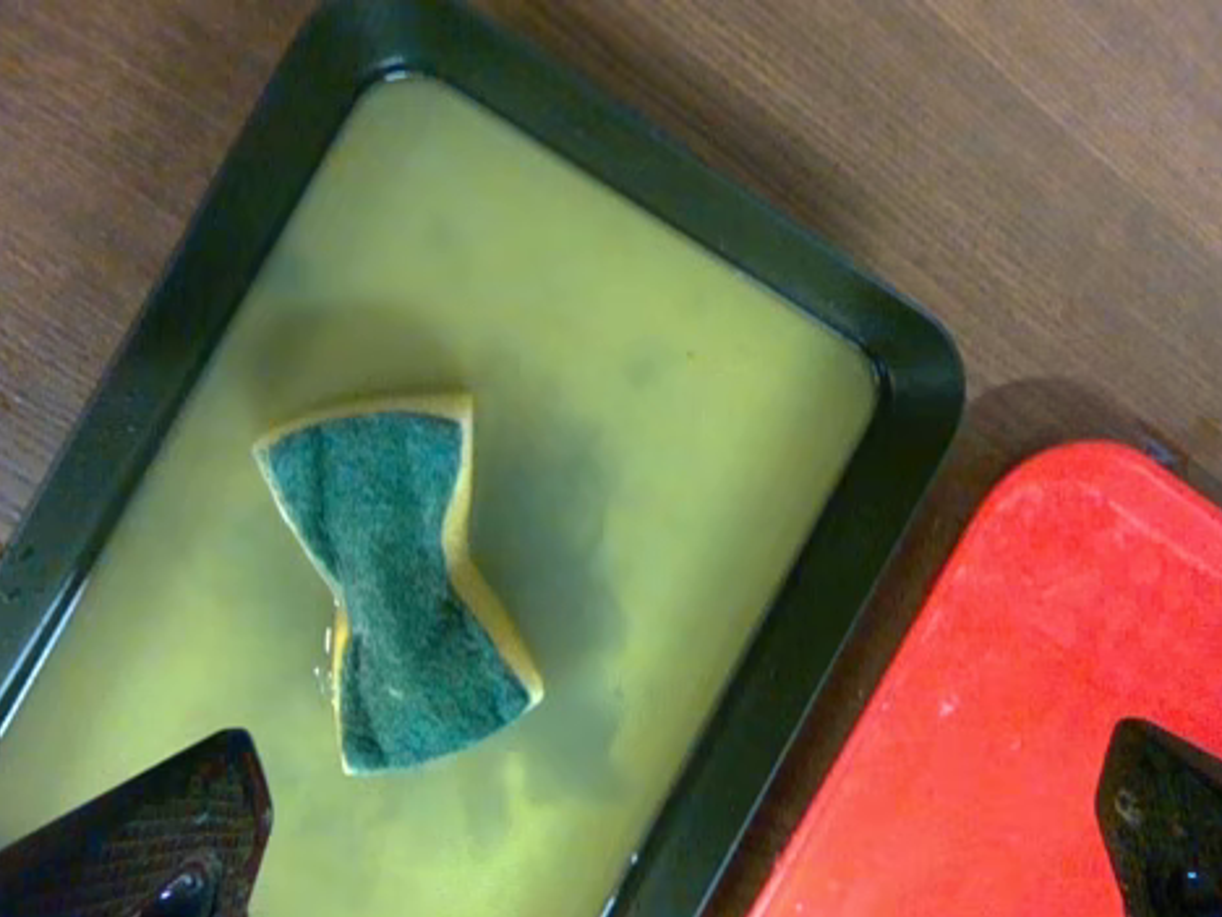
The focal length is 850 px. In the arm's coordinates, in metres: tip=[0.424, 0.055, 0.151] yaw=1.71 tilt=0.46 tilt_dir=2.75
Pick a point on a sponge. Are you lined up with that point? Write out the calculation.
Sponge: at (364, 466)
Where the gripper would land: (554, 551)
Offset right in the picture ≈ -0.049 m
Offset up in the picture ≈ 0.027 m
Picture right, in the arm's axes = (cos(yaw), sin(yaw)) = (cos(1.71), sin(1.71)) = (-0.139, 0.990)
Picture up, in the arm's axes = (-sin(yaw), cos(yaw)) = (-0.990, -0.139)
Move = offset right × picture right + offset up × picture up = -0.049 × (-0.139, 0.990) + 0.027 × (-0.990, -0.139) = (-0.020, -0.052) m
New position = tip + move = (0.424, 0.055) + (-0.020, -0.052) = (0.404, 0.003) m
Distance to move = √((-0.020)² + (-0.052)²) = 0.056 m
Lined up (within 0.02 m)? 0.056 ≥ 0.02, so no
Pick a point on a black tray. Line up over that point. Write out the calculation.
Black tray: at (364, 43)
Where the gripper would land: (554, 551)
Offset right in the picture ≈ -0.050 m
Offset up in the picture ≈ 0.134 m
Picture right, in the arm's axes = (cos(yaw), sin(yaw)) = (cos(1.71), sin(1.71)) = (-0.139, 0.990)
Picture up, in the arm's axes = (-sin(yaw), cos(yaw)) = (-0.990, -0.139)
Move = offset right × picture right + offset up × picture up = -0.050 × (-0.139, 0.990) + 0.134 × (-0.990, -0.139) = (-0.126, -0.068) m
New position = tip + move = (0.424, 0.055) + (-0.126, -0.068) = (0.298, -0.013) m
Distance to move = √((-0.126)² + (-0.068)²) = 0.143 m
Lined up before moving (within 0.02 m)? 0.143 ≥ 0.02, so no
